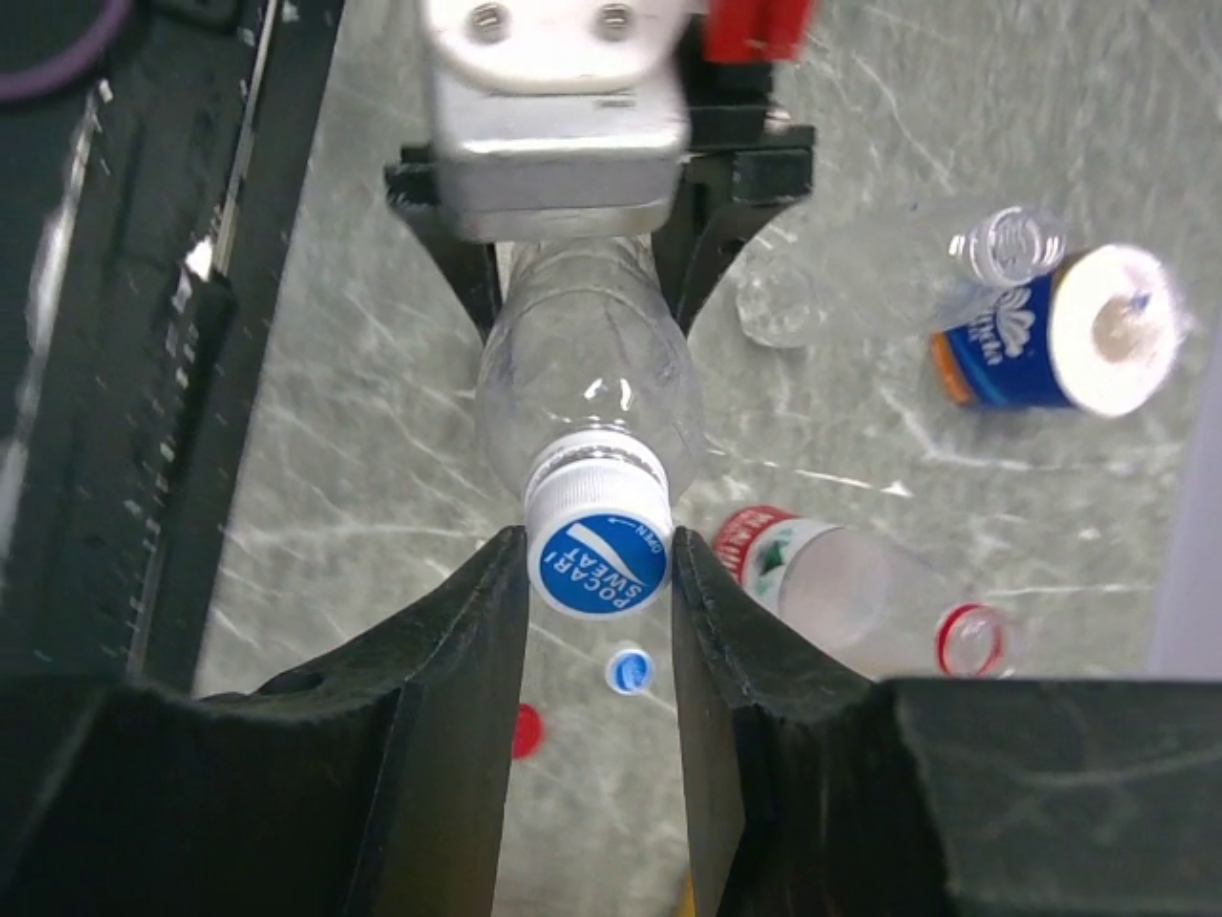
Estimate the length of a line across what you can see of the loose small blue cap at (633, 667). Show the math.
Real span ~ 2.9 cm
Endpoints: (613, 688), (646, 656)
Apparent span = sqrt((646 - 613)**2 + (688 - 656)**2) = 46 px
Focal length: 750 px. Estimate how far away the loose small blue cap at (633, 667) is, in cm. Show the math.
Distance from the camera = focal length * real span / apparent span = 750 * 2.9 / 46 = 47.3 cm
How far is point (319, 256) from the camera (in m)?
0.398
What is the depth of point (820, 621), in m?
0.342
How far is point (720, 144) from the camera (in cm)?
13.1
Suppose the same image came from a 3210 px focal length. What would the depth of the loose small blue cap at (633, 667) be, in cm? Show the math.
Distance from the camera = focal length * real span / apparent span = 3210 * 2.9 / 46 = 202.4 cm
